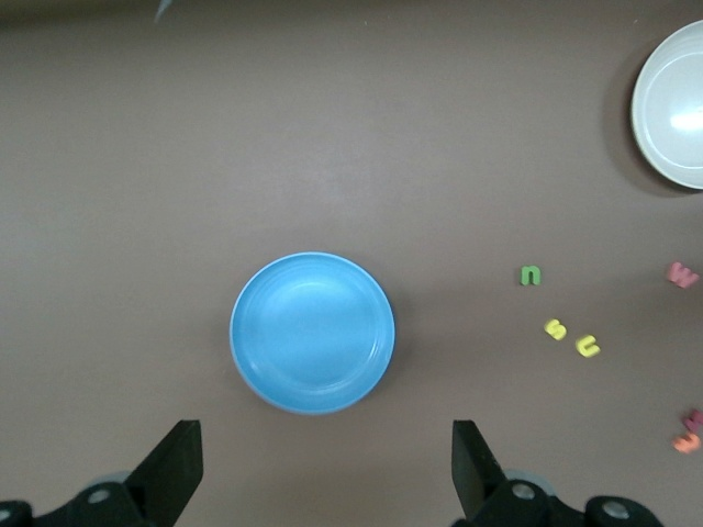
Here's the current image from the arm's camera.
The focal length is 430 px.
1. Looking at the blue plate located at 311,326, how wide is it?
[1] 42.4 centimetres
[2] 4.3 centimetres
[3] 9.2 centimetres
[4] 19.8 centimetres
[4] 19.8 centimetres
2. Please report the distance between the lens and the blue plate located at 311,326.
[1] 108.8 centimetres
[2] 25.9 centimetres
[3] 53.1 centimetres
[3] 53.1 centimetres
